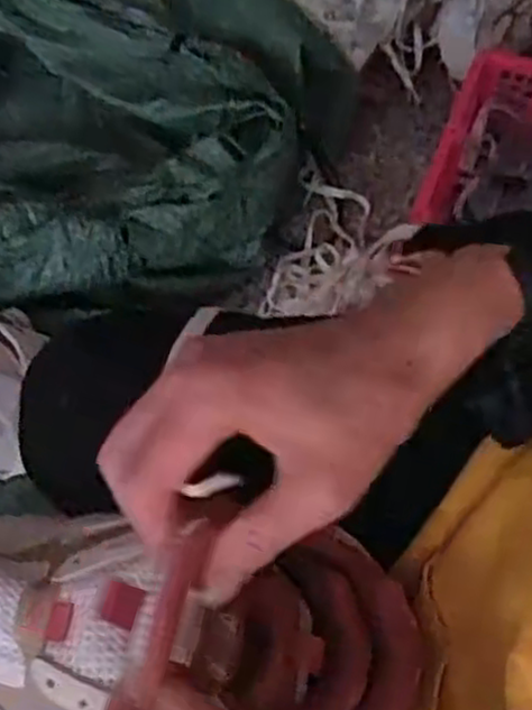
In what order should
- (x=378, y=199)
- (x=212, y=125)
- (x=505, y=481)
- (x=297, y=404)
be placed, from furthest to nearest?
(x=378, y=199), (x=212, y=125), (x=505, y=481), (x=297, y=404)

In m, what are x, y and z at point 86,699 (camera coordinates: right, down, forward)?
(-0.069, 0.133, 0.305)

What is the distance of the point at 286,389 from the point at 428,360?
0.056m

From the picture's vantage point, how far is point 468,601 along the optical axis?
13.20 inches

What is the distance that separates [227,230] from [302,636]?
1.751 ft

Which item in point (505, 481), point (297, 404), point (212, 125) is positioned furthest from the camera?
point (212, 125)

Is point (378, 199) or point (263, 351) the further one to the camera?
point (378, 199)

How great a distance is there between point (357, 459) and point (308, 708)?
0.113 metres

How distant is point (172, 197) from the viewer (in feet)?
2.589

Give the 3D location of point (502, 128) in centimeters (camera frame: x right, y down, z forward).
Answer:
(24.7, -23.5, 88.6)

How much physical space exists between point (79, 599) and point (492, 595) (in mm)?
166

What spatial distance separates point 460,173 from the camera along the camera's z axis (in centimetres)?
90.5

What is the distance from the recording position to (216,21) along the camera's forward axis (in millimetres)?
888

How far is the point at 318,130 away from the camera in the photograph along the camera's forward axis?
0.907m

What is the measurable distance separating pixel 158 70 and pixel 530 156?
40.3 cm

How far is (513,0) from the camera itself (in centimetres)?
84.2

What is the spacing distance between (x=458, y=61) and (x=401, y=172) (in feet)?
0.420

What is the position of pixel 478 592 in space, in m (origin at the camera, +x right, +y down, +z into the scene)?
(0.087, 0.098, 0.332)

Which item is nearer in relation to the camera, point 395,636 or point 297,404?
point 297,404

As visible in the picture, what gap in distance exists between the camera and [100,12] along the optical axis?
0.881m

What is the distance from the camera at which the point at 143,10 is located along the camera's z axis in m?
0.883

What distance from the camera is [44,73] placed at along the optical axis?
87.5 cm

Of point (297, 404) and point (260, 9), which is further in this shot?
point (260, 9)
